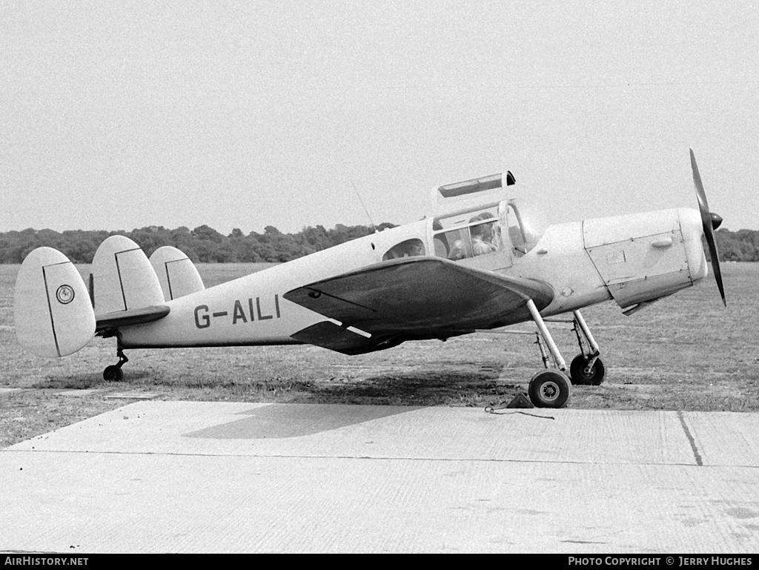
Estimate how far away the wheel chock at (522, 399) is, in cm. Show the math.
Opposite edges: (506, 406), (534, 406)
Physical size ≈ 26.5 cm
Apparent size = 534 - 506 = 28 px
Focal length ≈ 850 px
Depth = focal length · physical size / apparent size = 850 · 26.5 / 28 = 804.5 cm
